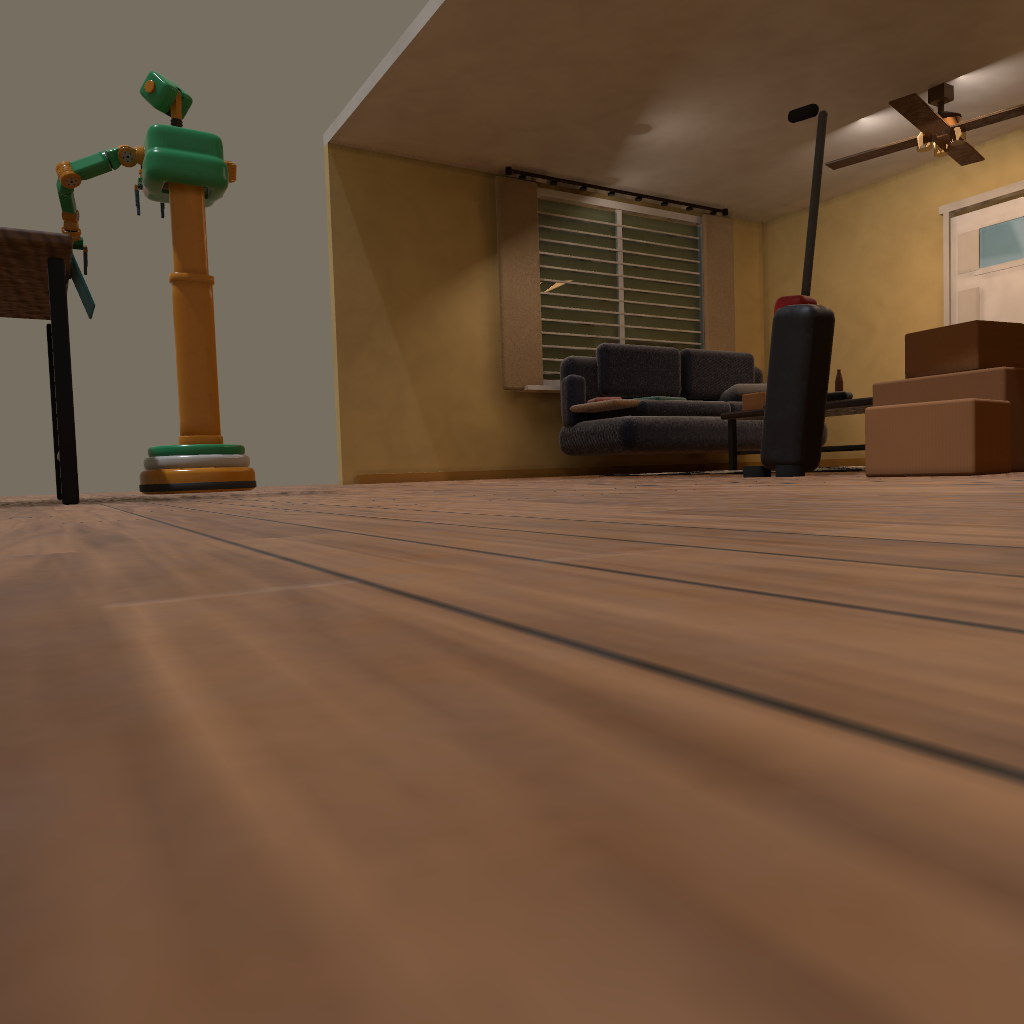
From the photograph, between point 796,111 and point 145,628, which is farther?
point 796,111

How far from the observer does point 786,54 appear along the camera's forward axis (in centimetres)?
512.8

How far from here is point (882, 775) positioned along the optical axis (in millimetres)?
151

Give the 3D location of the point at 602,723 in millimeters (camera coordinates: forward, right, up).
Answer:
(187, 21, -50)

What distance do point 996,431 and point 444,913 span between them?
9.534ft

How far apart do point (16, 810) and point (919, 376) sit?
333.2 centimetres

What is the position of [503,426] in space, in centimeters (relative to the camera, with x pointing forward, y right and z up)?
(712.5, -7.7, 77.0)

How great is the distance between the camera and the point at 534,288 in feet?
23.142

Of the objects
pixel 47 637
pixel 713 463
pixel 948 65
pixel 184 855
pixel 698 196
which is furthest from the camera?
pixel 713 463

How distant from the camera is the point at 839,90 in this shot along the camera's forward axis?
5651 mm

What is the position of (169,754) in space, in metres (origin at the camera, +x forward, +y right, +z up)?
(0.176, -0.076, -0.054)

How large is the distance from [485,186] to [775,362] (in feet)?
14.695

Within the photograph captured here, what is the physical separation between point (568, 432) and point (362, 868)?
6.893 metres

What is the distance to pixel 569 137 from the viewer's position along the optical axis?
6.297 meters

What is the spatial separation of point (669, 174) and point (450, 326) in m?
2.462

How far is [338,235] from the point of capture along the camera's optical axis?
20.696 ft

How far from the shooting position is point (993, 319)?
21.560 feet

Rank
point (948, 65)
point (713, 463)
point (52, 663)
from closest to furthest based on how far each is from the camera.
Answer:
point (52, 663) < point (948, 65) < point (713, 463)

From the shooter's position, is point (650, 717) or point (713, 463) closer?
point (650, 717)

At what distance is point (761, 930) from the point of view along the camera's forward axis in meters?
0.102

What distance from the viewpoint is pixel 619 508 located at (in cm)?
118.3

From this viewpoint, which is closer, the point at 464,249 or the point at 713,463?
the point at 464,249

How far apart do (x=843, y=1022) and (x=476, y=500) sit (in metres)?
1.652
